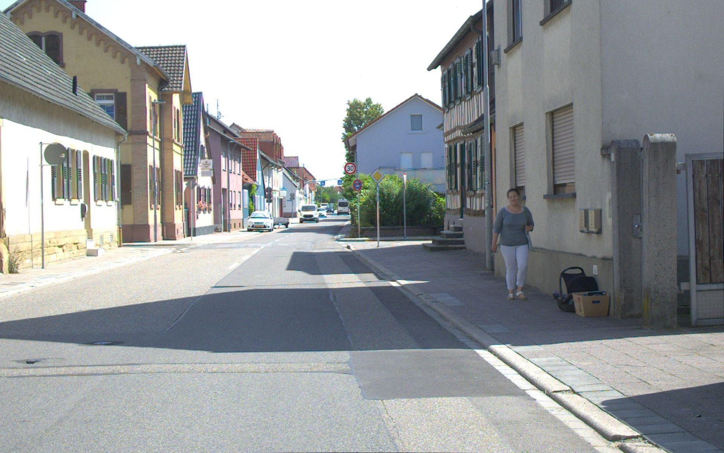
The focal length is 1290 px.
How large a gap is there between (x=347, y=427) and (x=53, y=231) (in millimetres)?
27157

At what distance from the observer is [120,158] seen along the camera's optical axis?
47586mm

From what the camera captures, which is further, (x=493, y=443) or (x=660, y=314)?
(x=660, y=314)

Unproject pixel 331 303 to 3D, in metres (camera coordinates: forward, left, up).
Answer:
(19.70, 0.43, -1.24)

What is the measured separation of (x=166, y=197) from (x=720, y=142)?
4517 cm

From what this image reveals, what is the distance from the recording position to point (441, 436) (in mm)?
8446

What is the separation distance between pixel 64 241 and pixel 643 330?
80.5 feet

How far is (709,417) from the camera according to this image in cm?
875

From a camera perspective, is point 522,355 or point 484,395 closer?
point 484,395

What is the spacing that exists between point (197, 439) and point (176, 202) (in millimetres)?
57915

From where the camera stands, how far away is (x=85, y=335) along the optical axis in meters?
15.5

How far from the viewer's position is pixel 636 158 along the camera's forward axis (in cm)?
1514

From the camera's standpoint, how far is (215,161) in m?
78.0

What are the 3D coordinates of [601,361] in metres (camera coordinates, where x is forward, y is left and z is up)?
(11.90, -2.23, -1.28)

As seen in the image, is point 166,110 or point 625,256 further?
point 166,110

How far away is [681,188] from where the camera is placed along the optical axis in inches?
543

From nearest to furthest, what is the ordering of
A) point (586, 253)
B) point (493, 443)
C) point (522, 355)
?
point (493, 443), point (522, 355), point (586, 253)

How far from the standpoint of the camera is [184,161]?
216 ft

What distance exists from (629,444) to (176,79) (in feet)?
194

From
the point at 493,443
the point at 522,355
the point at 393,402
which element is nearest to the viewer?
the point at 493,443

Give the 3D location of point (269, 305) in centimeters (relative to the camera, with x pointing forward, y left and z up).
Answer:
(1965, 137, -126)

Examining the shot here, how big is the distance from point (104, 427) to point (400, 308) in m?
10.2

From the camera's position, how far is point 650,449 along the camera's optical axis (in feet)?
26.0
